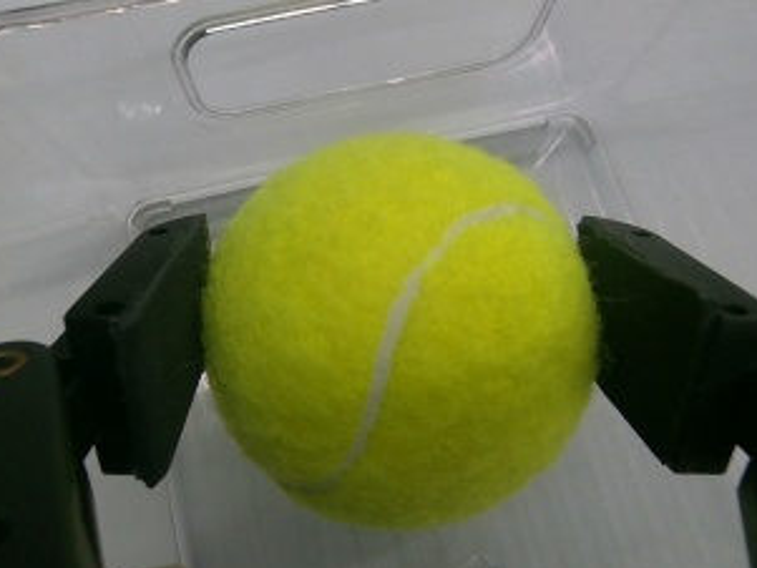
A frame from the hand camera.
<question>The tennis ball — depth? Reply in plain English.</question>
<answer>It's 7.7 cm away.</answer>
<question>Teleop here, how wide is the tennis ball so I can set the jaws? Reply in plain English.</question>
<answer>6.7 cm wide.</answer>
